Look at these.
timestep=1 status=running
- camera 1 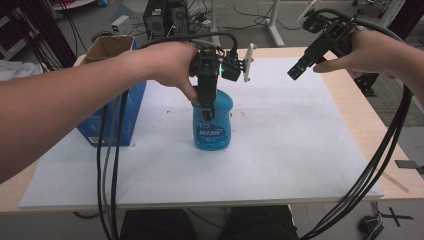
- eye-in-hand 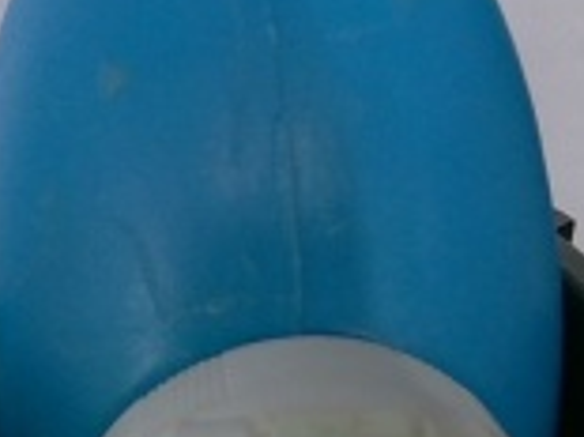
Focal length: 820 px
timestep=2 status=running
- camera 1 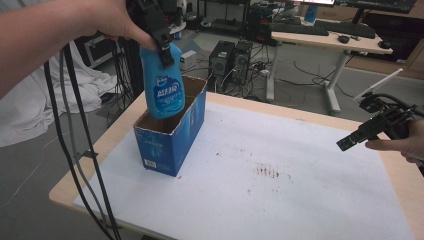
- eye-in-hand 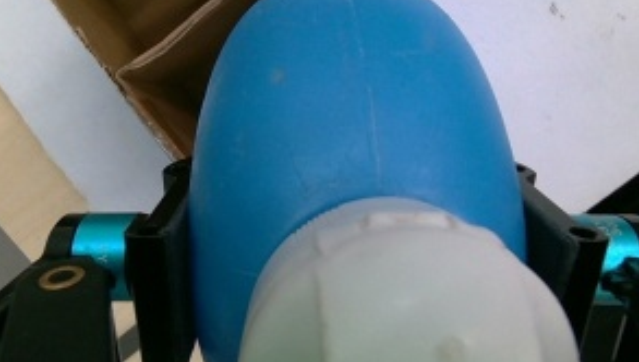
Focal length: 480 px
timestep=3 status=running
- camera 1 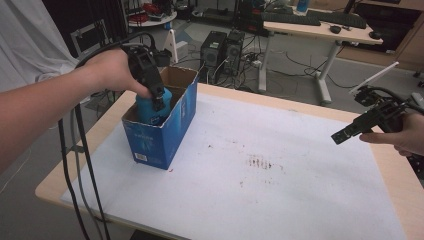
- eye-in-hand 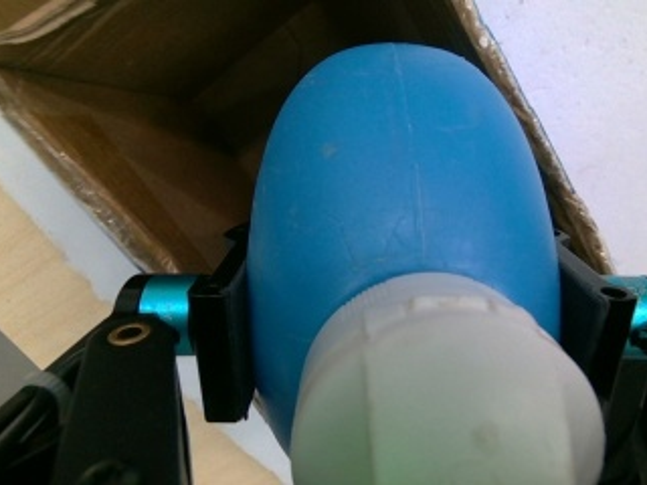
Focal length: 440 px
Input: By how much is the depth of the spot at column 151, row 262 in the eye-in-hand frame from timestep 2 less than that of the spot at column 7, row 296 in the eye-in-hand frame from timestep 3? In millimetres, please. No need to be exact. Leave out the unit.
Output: 224
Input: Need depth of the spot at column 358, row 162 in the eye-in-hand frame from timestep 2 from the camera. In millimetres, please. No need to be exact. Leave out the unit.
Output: 78
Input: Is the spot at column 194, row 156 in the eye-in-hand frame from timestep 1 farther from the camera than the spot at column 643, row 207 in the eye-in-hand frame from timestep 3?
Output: nope
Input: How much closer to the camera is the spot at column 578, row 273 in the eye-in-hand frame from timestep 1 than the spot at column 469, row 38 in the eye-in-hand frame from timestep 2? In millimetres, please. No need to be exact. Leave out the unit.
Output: 307
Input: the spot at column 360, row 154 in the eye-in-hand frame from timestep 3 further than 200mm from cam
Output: nope
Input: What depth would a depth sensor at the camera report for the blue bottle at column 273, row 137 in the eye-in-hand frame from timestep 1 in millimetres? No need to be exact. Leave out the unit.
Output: 79
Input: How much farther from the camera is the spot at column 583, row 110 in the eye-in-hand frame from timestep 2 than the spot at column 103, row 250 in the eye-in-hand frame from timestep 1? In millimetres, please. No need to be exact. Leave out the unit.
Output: 343
